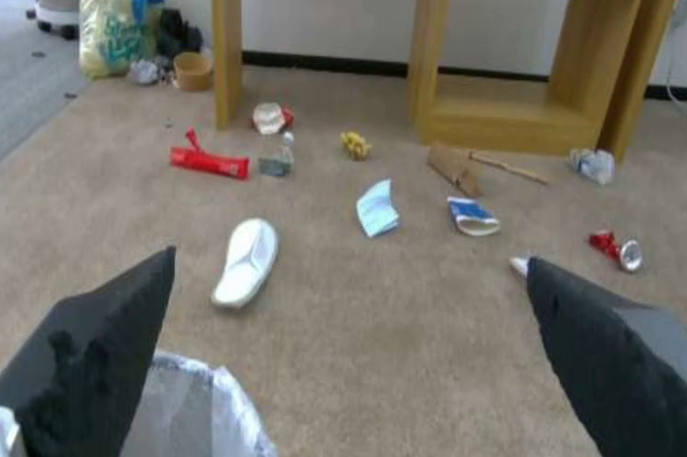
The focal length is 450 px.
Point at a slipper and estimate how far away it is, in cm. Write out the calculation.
Location: (252, 247)
Opposite edges: (226, 258), (269, 271)
Size in pixels = √((269 - 226)² + (271 - 258)²) = 45 px
True size ≈ 9.7 cm
Depth = focal length · true size / size in pixels = 450 · 9.7 / 45 = 97.0 cm
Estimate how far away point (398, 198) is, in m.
1.233
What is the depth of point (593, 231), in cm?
117.0
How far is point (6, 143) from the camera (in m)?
1.342
